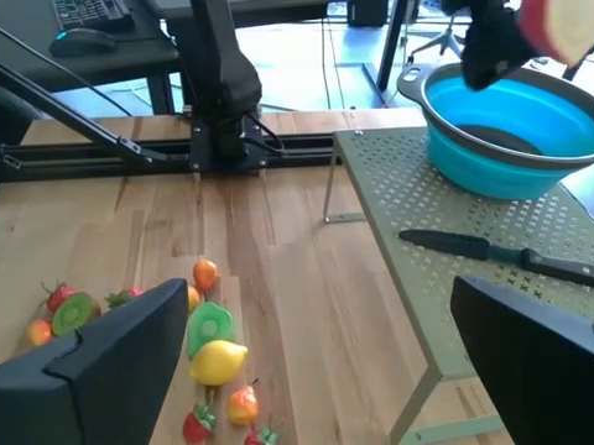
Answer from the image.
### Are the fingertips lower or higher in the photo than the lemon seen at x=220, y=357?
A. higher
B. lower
A

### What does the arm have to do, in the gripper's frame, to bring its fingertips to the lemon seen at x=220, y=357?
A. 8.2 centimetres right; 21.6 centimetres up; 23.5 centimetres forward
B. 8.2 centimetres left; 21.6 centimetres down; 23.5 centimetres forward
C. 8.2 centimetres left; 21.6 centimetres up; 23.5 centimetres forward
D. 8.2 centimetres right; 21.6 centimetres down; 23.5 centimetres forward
B

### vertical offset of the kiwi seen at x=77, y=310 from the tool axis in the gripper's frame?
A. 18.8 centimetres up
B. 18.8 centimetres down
B

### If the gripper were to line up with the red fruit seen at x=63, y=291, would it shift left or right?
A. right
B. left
B

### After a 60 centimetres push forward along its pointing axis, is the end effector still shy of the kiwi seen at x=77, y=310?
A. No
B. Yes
A

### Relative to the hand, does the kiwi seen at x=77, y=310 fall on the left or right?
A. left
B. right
A

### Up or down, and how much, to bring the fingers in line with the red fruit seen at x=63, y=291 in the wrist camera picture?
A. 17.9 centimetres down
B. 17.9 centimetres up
A

